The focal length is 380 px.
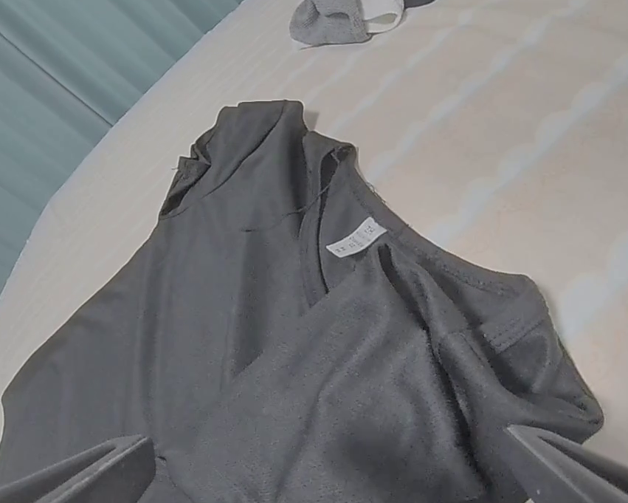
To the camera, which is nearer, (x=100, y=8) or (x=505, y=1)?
(x=505, y=1)

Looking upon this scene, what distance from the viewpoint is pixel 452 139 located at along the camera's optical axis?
21.8cm

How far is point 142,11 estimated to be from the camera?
134.9 cm

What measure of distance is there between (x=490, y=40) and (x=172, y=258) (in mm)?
327

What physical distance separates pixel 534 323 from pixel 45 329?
2.170 ft

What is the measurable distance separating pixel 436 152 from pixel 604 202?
0.338 ft

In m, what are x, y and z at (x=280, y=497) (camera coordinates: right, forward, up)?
(-0.014, 0.138, -0.099)

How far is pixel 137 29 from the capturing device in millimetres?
1389

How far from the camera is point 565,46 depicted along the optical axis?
19.8 cm

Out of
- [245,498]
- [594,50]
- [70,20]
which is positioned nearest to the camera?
[245,498]

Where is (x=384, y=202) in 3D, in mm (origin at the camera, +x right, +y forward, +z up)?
(43, 227, 30)

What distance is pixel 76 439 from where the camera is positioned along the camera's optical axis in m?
0.29

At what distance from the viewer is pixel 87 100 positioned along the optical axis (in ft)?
4.99

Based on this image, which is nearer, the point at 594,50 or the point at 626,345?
the point at 626,345

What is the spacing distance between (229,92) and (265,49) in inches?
3.92

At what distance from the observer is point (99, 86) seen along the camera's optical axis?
4.913ft

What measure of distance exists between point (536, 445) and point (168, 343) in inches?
10.27

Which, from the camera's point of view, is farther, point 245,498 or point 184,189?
point 184,189

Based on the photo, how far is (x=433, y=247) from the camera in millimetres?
185

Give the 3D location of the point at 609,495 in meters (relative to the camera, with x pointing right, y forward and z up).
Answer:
(0.053, 0.051, -0.044)

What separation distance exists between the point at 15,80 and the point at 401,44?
6.133 ft

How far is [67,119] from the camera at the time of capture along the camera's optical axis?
1.55 m

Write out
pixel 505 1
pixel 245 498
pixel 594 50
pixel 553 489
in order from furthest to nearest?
pixel 505 1, pixel 594 50, pixel 245 498, pixel 553 489
